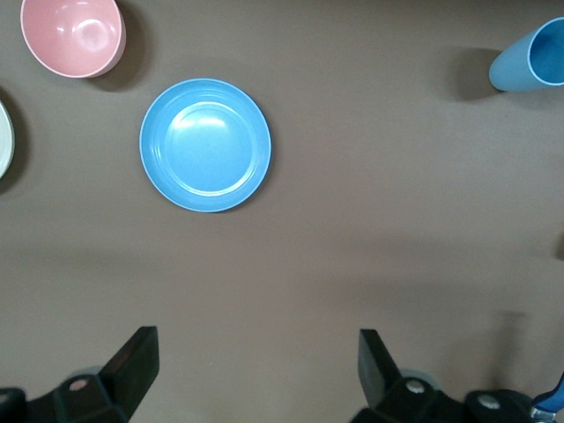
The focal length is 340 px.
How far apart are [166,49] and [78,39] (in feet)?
0.415

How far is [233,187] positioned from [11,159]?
36.2 centimetres

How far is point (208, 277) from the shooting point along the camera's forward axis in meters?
0.569

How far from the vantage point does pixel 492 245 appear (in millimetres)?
553

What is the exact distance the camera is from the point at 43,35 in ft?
1.562

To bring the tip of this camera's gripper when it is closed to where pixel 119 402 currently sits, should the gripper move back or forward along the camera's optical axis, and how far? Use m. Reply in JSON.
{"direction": "back", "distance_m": 0.050}

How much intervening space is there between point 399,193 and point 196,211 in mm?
326

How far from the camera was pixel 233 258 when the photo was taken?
564 millimetres

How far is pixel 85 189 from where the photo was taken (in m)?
0.548

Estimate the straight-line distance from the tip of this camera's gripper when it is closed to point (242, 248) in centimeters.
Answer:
40.1

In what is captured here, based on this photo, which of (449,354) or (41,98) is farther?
(449,354)

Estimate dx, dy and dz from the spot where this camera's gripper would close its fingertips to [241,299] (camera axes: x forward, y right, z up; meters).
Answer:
(0.411, -0.061, -0.086)

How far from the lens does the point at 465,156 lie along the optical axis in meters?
0.531

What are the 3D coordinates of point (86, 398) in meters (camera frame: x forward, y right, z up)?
(0.099, -0.058, -0.055)

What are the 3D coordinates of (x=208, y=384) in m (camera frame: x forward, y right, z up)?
(0.602, -0.135, -0.305)

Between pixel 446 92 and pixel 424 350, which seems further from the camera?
pixel 424 350

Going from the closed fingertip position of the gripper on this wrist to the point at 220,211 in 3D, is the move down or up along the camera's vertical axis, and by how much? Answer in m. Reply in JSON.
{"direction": "up", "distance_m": 0.063}

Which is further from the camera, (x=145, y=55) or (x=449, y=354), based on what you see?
(x=449, y=354)

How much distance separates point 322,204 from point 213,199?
0.569 ft

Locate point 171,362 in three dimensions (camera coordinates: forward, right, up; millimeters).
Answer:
(596, -199, -264)

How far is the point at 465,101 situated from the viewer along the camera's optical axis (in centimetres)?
51.8

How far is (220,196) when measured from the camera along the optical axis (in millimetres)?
539

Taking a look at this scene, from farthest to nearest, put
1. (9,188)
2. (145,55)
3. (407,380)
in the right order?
(9,188)
(145,55)
(407,380)

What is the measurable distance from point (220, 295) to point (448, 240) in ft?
1.267

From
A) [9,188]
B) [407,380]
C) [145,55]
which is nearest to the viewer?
[407,380]

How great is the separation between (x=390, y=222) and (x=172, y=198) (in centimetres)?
34.9

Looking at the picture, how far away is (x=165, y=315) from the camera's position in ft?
1.909
